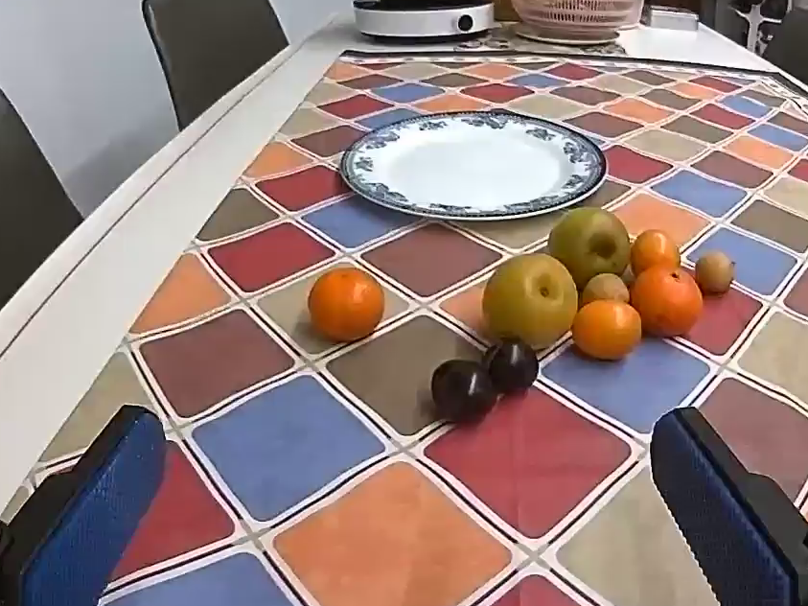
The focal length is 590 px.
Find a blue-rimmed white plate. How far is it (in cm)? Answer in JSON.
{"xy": [454, 166], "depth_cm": 49.1}
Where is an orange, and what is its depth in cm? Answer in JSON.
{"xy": [343, 300], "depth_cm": 29.4}
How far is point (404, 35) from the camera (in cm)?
91.9
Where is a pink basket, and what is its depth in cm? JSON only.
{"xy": [583, 14], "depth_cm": 86.0}
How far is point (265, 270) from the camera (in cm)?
37.2
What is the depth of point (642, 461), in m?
0.229
